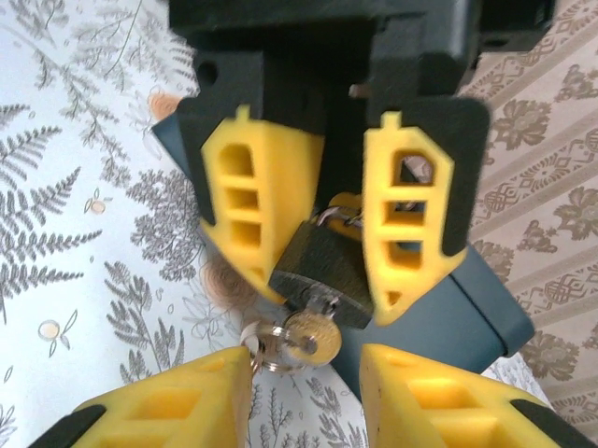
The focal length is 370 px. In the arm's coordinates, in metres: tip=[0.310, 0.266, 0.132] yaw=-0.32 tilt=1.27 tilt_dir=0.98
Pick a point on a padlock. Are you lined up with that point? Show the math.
Padlock: pixel (318, 271)
Going straight down, the gripper lands at: (135, 442)
Offset right in the picture ≈ 0.000 m
Offset up in the picture ≈ 0.025 m
Picture right, in the arm's axes = (cos(yaw), sin(yaw)) = (cos(-0.32), sin(-0.32)) = (0.949, -0.315)
Picture up, in the arm's axes = (-sin(yaw), cos(yaw)) = (0.315, 0.949)
Move = offset right × picture right + offset up × picture up = 0.000 × (0.949, -0.315) + 0.025 × (0.315, 0.949) = (0.008, 0.024) m
Goal = tip + move = (0.310, 0.266) + (0.008, 0.024) = (0.318, 0.290) m
Distance to move = √(0.008² + 0.024²) = 0.025 m
Lined up (within 0.02 m)? 0.025 ≥ 0.02, so no
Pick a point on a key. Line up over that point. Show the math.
Key: pixel (316, 341)
Going straight down, the gripper lands at: (135, 442)
Offset right in the picture ≈ 0.004 m
Offset up in the picture ≈ 0.008 m
Picture right, in the arm's axes = (cos(yaw), sin(yaw)) = (cos(-0.32), sin(-0.32)) = (0.949, -0.315)
Picture up, in the arm's axes = (-sin(yaw), cos(yaw)) = (0.315, 0.949)
Move = offset right × picture right + offset up × picture up = 0.004 × (0.949, -0.315) + 0.008 × (0.315, 0.949) = (0.006, 0.006) m
Goal = tip + move = (0.310, 0.266) + (0.006, 0.006) = (0.316, 0.272) m
Distance to move = √(0.006² + 0.006²) = 0.008 m
Lined up before the move (within 0.02 m)? 0.008 < 0.02, so yes
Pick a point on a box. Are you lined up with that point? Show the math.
Box: pixel (486, 317)
Going straight down, the gripper lands at: (135, 442)
Offset right in the picture ≈ 0.082 m
Offset up in the picture ≈ 0.032 m
Picture right, in the arm's axes = (cos(yaw), sin(yaw)) = (cos(-0.32), sin(-0.32)) = (0.949, -0.315)
Picture up, in the arm's axes = (-sin(yaw), cos(yaw)) = (0.315, 0.949)
Move = offset right × picture right + offset up × picture up = 0.082 × (0.949, -0.315) + 0.032 × (0.315, 0.949) = (0.088, 0.005) m
Goal = tip + move = (0.310, 0.266) + (0.088, 0.005) = (0.398, 0.271) m
Distance to move = √(0.088² + 0.005²) = 0.088 m
Lined up (within 0.02 m)? 0.088 ≥ 0.02, so no
